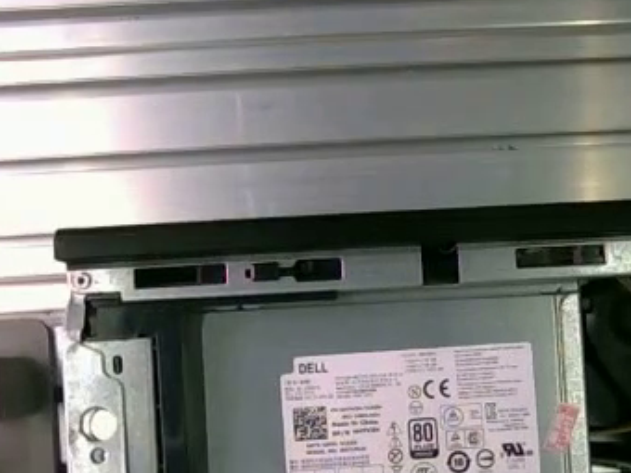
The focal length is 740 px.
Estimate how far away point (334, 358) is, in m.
0.224
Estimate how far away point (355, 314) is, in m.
0.225
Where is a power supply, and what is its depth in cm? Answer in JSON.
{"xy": [385, 429], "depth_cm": 22.4}
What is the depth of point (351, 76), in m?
0.388
